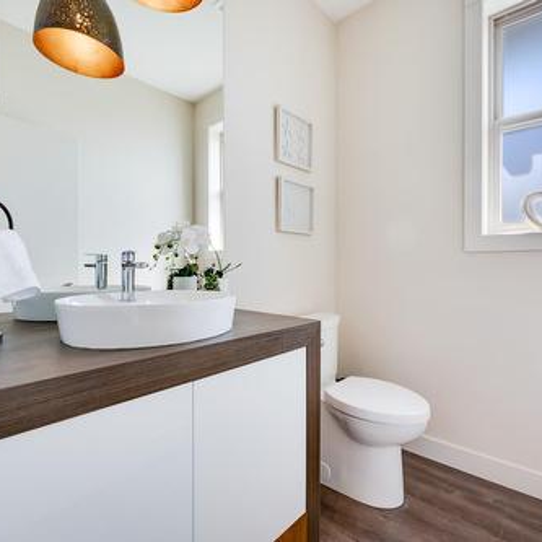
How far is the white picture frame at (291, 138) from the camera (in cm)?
184.4
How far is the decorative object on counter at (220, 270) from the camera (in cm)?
142.0
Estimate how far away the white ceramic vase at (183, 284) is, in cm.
129.4
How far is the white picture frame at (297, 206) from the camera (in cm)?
186.2
